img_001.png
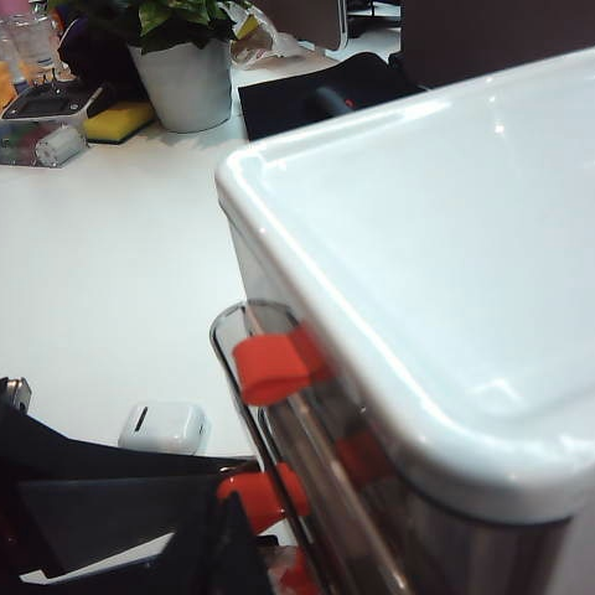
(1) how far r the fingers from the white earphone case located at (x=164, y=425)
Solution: 30.1 cm
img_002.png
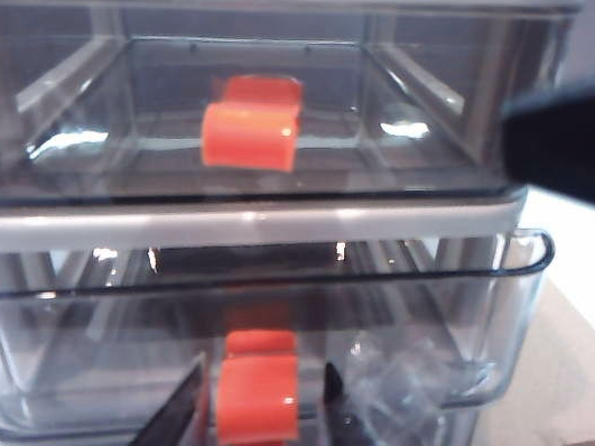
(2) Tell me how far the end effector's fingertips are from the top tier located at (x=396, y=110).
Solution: 5.9 cm
